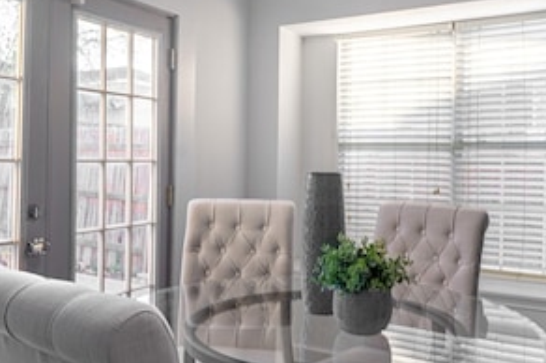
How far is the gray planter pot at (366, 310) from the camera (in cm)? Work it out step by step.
Edges: (333, 313), (392, 313)
Real size ≈ 17.4 cm
Size in the image = 392 - 333 = 59 px
Focal length ≈ 580 px
Distance from the camera = focal length × real size / size in the image = 580 × 17.4 / 59 = 171.1 cm
